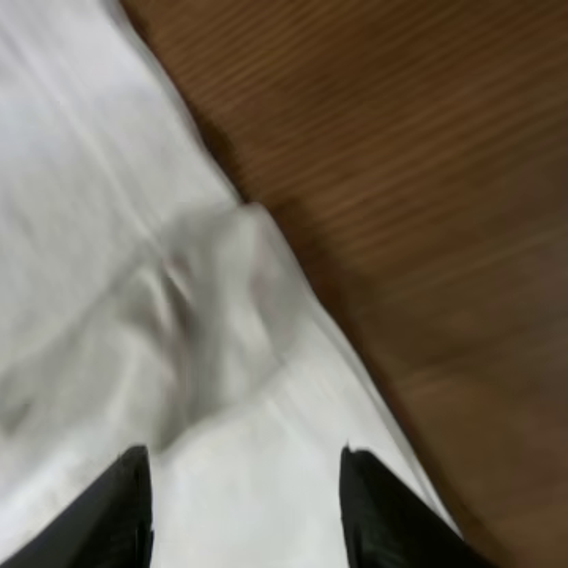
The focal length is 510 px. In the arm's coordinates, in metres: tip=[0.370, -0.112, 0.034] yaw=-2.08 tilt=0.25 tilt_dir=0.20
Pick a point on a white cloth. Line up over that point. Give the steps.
White cloth: pixel (35, 306)
Where the gripper would land: (286, 370)
Offset right in the picture: about -0.074 m
Offset up in the picture: about 0.014 m
Picture right, in the arm's axes = (cos(yaw), sin(yaw)) = (cos(-2.08), sin(-2.08)) = (-0.487, -0.873)
Picture up, in the arm's axes = (-sin(yaw), cos(yaw)) = (0.873, -0.487)
Move = offset right * picture right + offset up * picture up = -0.074 * (-0.487, -0.873) + 0.014 * (0.873, -0.487) = (0.048, 0.058) m
Target = tip + move = (0.370, -0.112) + (0.048, 0.058) = (0.418, -0.054) m
Length of the move = sqrt(0.048^2 + 0.058^2) = 0.075 m
Lined up before moving (within 0.02 m)? 0.075 >= 0.02, so no
